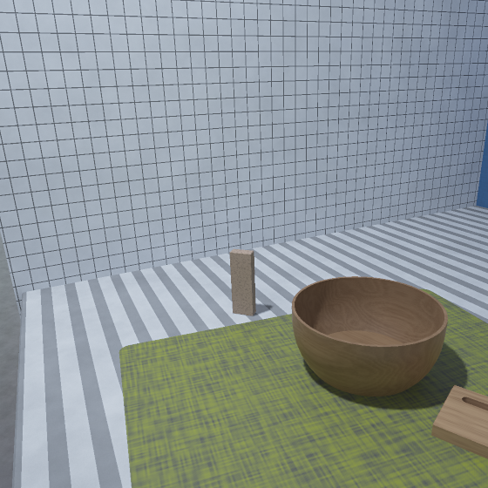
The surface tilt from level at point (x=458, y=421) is 0 deg.
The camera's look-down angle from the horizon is 19 deg.
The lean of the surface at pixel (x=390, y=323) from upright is 26 deg.
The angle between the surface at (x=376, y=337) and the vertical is 89 deg.
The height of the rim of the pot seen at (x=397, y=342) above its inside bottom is 6.3 cm.
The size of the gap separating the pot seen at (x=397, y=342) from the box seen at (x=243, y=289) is 8.7 cm.
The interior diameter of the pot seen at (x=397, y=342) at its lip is 15.0 cm.
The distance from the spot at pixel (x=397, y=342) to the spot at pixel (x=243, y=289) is 20.0 cm.
